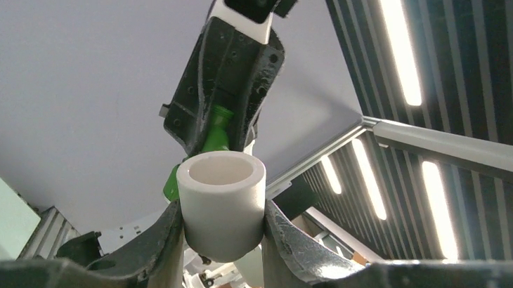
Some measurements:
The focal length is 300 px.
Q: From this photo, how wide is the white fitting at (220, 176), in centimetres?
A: About 3.0 cm
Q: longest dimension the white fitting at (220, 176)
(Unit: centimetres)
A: About 4.4 cm
